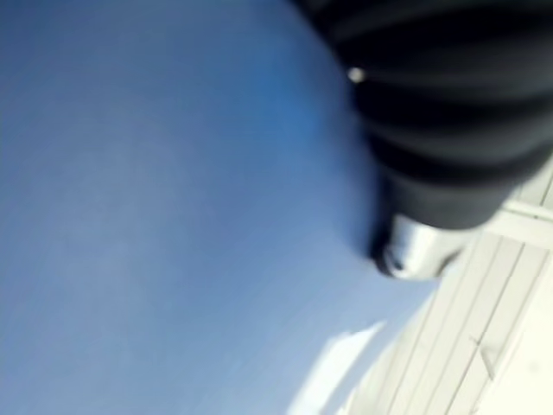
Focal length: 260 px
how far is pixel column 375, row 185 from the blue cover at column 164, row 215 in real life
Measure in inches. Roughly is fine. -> 2 inches
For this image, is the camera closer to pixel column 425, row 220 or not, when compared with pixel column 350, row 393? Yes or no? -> Yes
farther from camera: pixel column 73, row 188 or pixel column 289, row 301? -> Pixel column 289, row 301
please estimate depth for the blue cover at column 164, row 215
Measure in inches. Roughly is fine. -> 2 inches
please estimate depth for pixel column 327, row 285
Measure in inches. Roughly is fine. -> 3 inches
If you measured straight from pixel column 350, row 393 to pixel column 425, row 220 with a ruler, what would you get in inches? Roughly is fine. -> 4 inches
